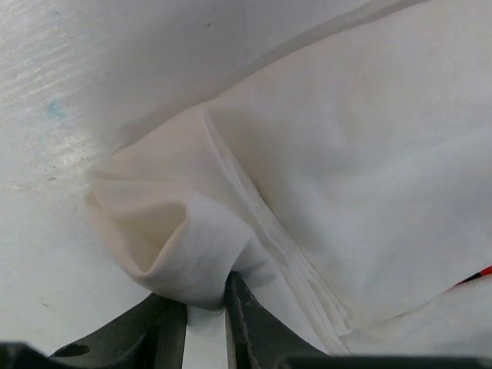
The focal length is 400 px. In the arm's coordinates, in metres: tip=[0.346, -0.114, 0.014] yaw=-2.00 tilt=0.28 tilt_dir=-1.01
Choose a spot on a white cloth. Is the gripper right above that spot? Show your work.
White cloth: at (367, 171)
Where the gripper would land: (206, 278)
Gap right in the picture ≈ 0.056 m
Gap up in the picture ≈ 0.040 m
Picture right, in the arm's axes = (cos(yaw), sin(yaw)) = (cos(-2.00), sin(-2.00)) = (-0.416, -0.909)
Picture up, in the arm's axes = (-sin(yaw), cos(yaw)) = (0.909, -0.416)
Move = gap right × picture right + gap up × picture up = 0.056 × (-0.416, -0.909) + 0.040 × (0.909, -0.416) = (0.013, -0.068) m
Target = tip + move = (0.346, -0.114) + (0.013, -0.068) = (0.359, -0.182) m
Length of the move = √(0.013² + (-0.068)²) = 0.069 m
Lined up (within 0.02 m)? 0.069 ≥ 0.02, so no
